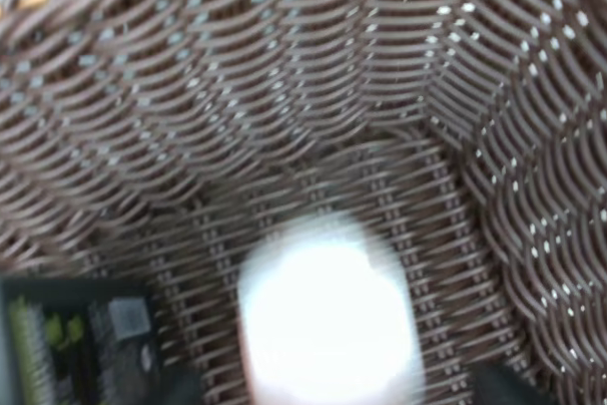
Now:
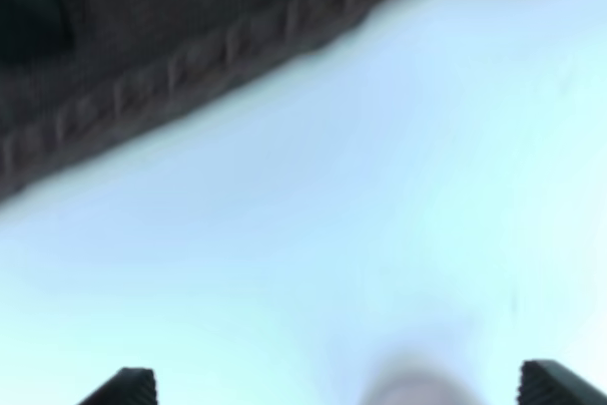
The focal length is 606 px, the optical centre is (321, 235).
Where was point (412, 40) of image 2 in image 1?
out of view
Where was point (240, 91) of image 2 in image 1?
out of view
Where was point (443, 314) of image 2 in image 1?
out of view
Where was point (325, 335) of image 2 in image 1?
out of view
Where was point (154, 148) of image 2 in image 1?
out of view
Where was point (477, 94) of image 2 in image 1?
out of view
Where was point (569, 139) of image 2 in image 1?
out of view
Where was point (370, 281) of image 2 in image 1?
out of view
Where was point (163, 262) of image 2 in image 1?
out of view
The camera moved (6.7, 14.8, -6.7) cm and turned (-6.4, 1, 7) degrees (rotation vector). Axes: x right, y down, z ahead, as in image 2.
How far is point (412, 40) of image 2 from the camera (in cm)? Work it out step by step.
In image 1: out of view, so can't triangulate
Depth ≈ 27.8 cm
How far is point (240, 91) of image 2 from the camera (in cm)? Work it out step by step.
In image 1: out of view, so can't triangulate
Depth ≈ 28.0 cm
